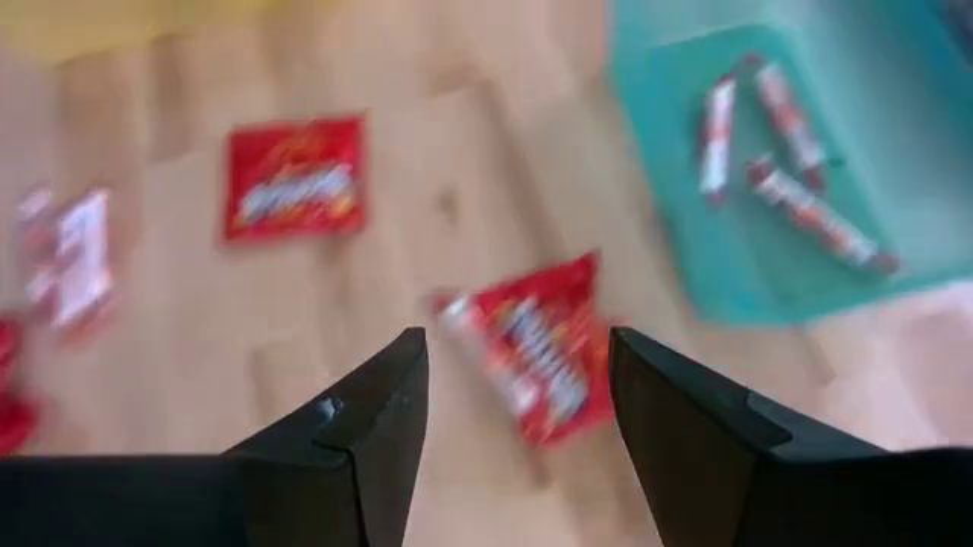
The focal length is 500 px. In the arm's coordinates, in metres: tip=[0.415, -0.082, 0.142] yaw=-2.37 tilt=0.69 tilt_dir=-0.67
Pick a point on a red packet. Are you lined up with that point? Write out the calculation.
Red packet: at (529, 362)
Going straight down, the gripper lands at: (536, 399)
Gap right in the picture ≈ -0.003 m
Gap up in the picture ≈ 0.017 m
Picture right, in the arm's axes = (cos(yaw), sin(yaw)) = (cos(-2.37), sin(-2.37)) = (-0.717, -0.697)
Picture up, in the arm's axes = (-sin(yaw), cos(yaw)) = (0.697, -0.717)
Move = gap right × picture right + gap up × picture up = -0.003 × (-0.717, -0.697) + 0.017 × (0.697, -0.717) = (0.014, -0.010) m
Target = tip + move = (0.415, -0.082) + (0.014, -0.010) = (0.429, -0.092) m
Length of the move = √(0.014² + (-0.010)²) = 0.017 m
Lined up (within 0.02 m)? 0.017 < 0.02, so yes
